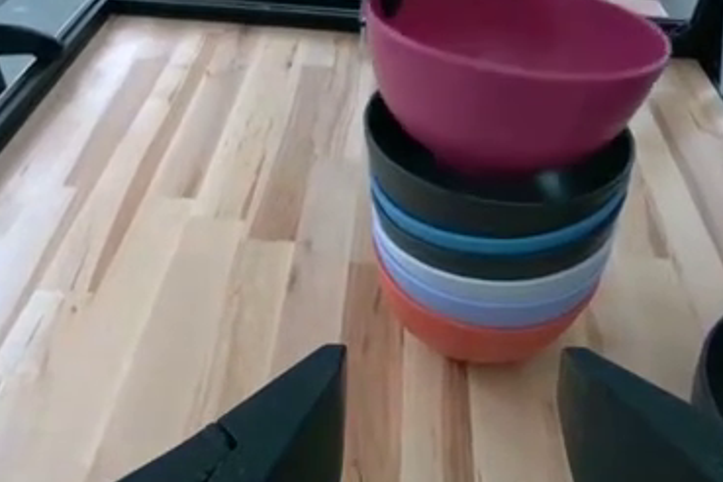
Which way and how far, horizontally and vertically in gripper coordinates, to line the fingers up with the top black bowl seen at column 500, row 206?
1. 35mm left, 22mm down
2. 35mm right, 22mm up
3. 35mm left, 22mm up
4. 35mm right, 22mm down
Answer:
4.
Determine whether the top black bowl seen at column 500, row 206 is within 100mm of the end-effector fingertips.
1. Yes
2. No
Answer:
2.
